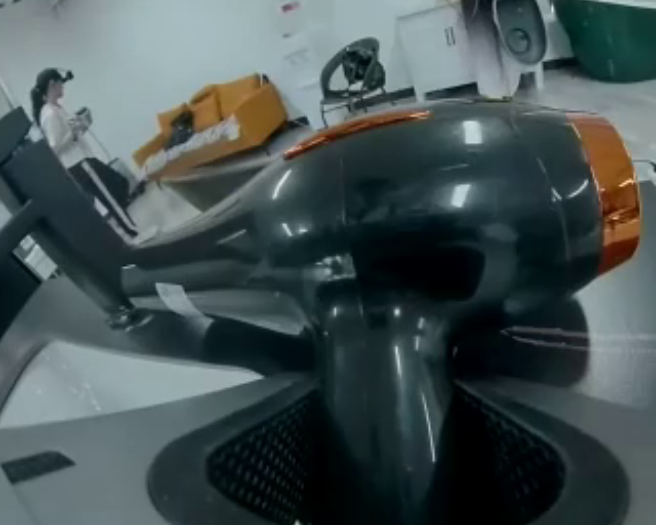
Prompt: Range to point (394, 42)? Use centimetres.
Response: The camera is 222.3cm from point (394, 42).

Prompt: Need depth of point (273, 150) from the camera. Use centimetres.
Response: Somewhere near 268.9cm.

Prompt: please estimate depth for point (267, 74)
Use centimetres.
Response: The depth is 269.8cm.

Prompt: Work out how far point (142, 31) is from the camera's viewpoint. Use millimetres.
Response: 2596mm from the camera.

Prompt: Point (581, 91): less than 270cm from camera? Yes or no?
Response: yes

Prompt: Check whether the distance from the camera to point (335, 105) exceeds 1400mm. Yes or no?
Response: yes

